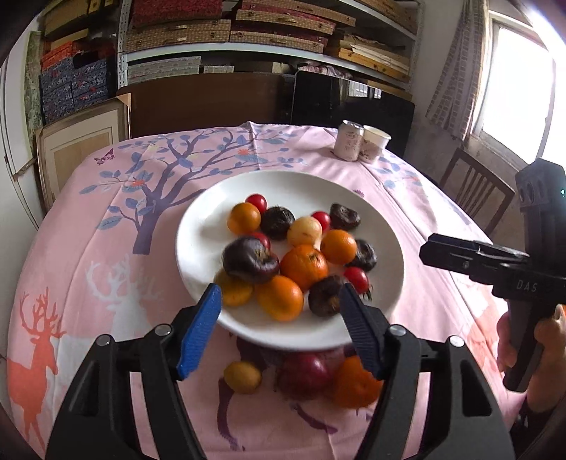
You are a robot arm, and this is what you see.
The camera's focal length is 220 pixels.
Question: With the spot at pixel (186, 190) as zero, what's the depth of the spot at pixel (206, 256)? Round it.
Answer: -4 inches.

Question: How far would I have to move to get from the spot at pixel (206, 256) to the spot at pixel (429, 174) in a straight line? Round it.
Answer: 65 inches.

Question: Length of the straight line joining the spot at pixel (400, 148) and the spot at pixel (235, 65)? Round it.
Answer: 50 inches.

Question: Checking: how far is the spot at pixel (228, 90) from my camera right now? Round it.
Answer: 37 inches.

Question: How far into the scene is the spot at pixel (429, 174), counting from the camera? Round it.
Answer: 52 inches.

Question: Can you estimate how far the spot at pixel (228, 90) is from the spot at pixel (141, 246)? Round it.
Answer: 41 inches.

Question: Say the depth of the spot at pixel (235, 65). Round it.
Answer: 38 inches.

